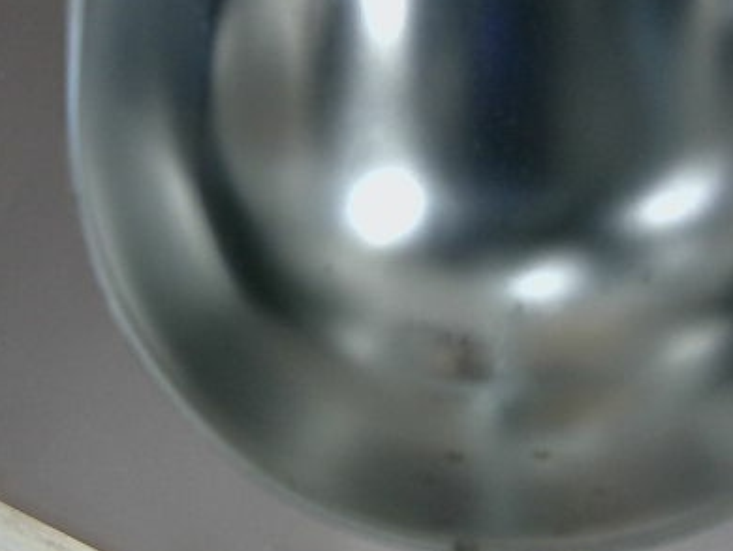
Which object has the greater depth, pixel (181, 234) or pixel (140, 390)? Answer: Pixel (140, 390).
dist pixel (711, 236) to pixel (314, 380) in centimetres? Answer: 7.2 cm.
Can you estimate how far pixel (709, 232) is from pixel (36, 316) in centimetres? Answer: 34.4 cm.
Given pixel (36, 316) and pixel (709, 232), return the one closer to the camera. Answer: Pixel (709, 232).
